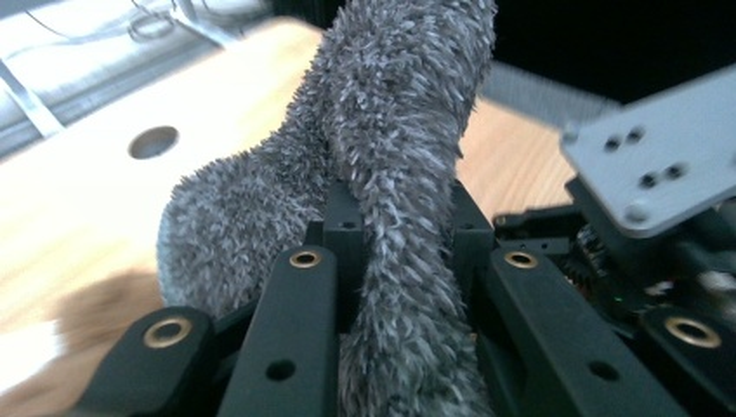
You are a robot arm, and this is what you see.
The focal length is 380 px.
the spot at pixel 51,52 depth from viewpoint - 64 in
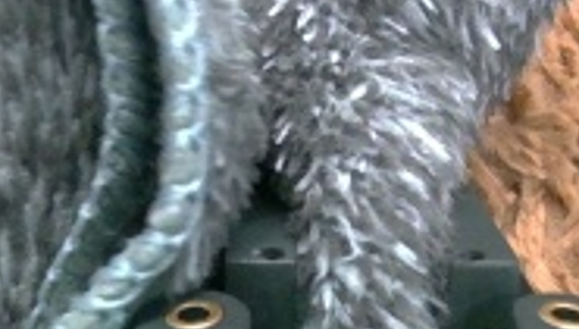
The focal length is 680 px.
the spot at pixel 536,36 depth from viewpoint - 4 in
